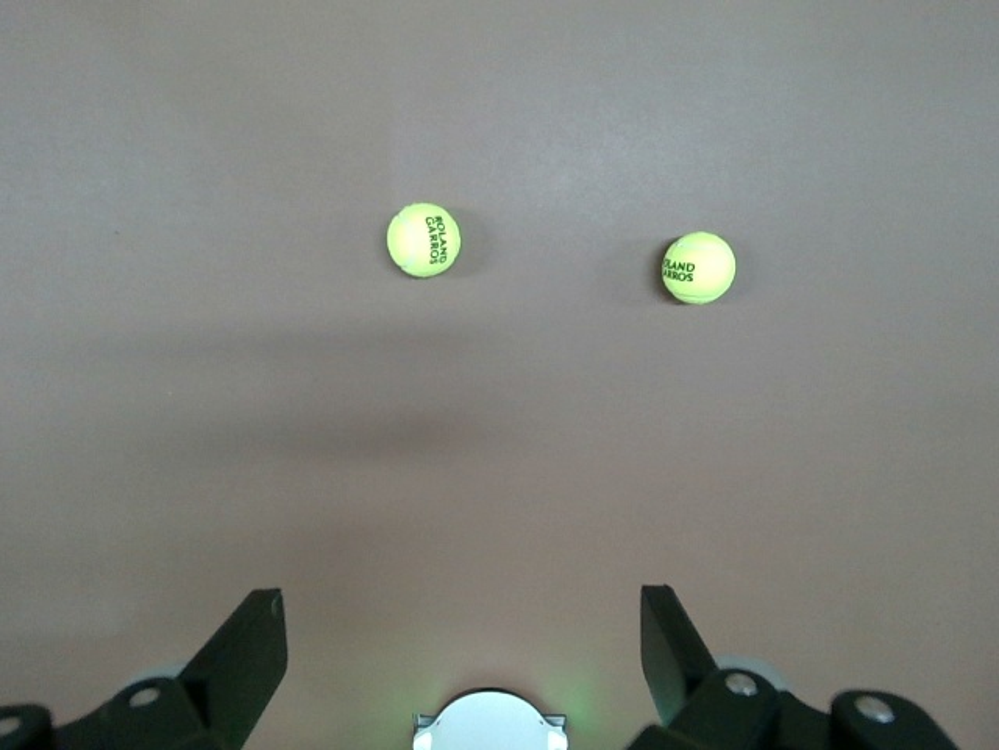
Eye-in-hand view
The gripper's remaining advance to be level with the yellow-green tennis ball located at x=425, y=241 is 41.2 cm.
The side-to-side move that centers the gripper on the yellow-green tennis ball located at x=425, y=241 is 5.7 cm to the left.
In this camera frame, the fingers aim at the yellow-green tennis ball located at x=425, y=241 once they move up.
